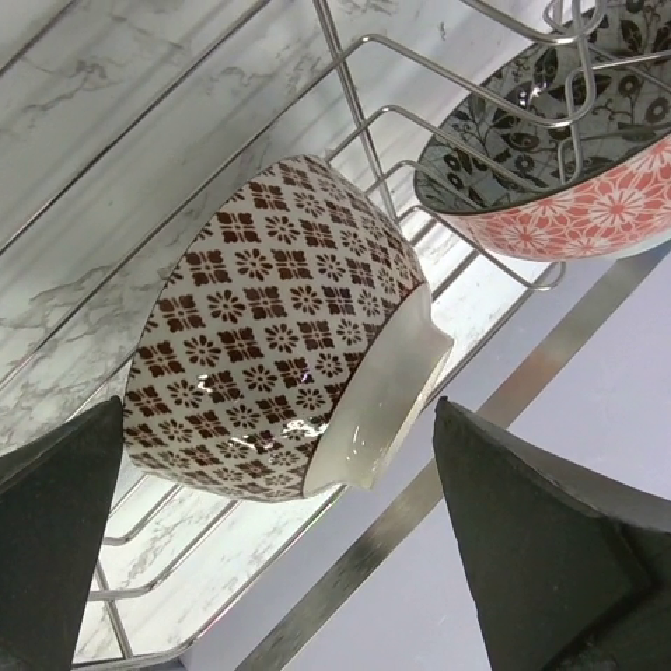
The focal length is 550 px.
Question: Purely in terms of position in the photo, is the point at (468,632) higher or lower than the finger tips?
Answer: Lower

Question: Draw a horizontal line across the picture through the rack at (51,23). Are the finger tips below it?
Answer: Yes

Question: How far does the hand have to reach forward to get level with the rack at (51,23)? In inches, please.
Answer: 3 inches

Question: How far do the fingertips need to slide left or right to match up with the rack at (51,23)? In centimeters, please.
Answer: Left 6 centimeters

